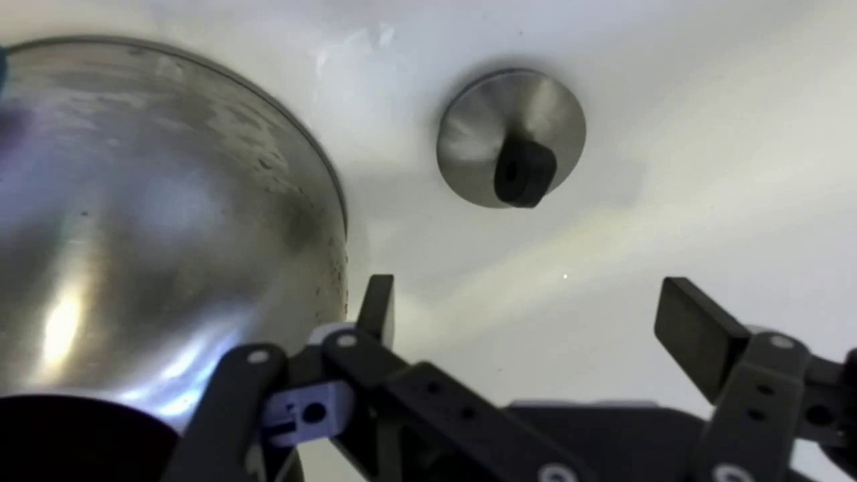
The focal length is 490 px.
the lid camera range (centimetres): 24.0
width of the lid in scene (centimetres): 7.4
